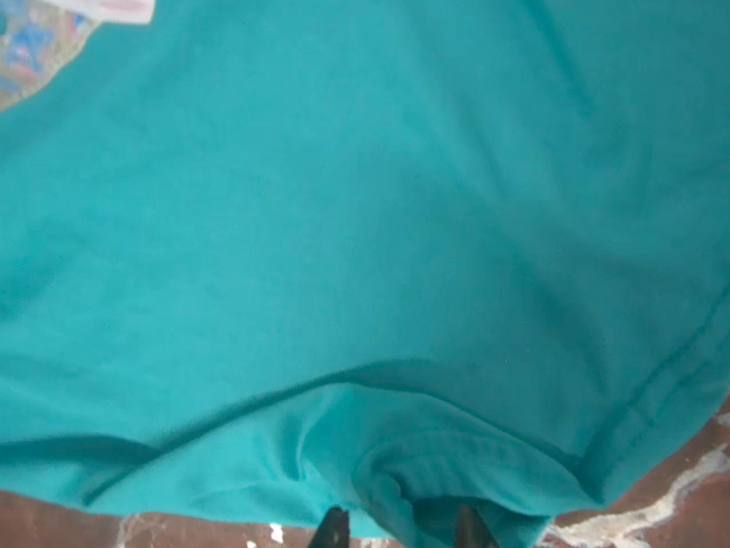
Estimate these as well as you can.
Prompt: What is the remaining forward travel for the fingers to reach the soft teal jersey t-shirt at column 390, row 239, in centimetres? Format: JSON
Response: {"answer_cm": 5.8}

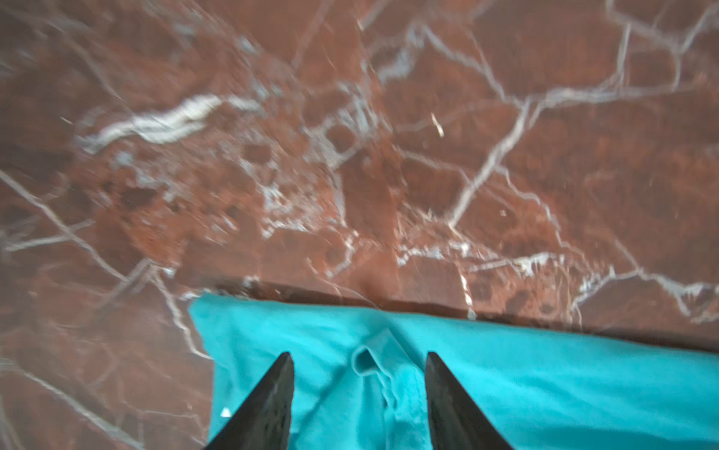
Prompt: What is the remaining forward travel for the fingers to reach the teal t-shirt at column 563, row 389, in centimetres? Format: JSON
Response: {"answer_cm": 3.5}

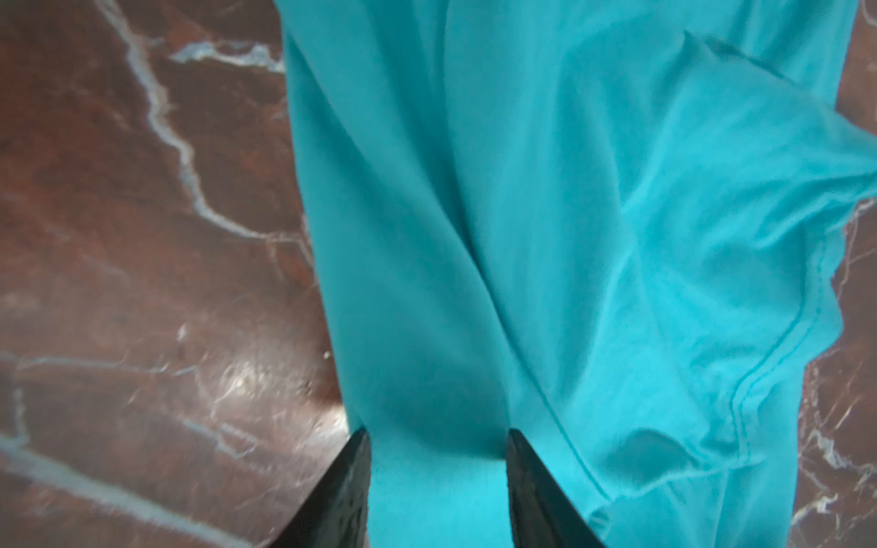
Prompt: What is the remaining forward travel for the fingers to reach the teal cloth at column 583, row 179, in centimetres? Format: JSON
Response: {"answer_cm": 3.8}

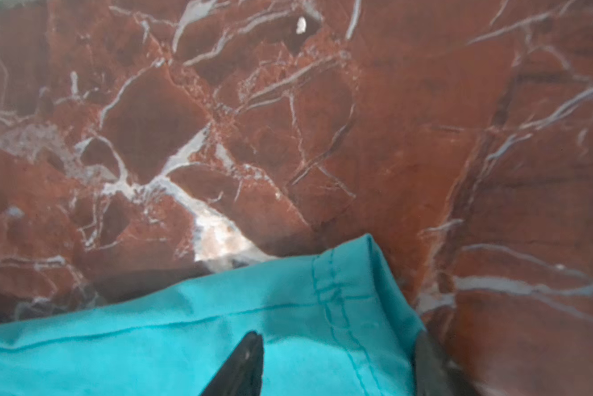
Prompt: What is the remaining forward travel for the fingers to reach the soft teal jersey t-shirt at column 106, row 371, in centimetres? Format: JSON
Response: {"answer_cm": 1.5}

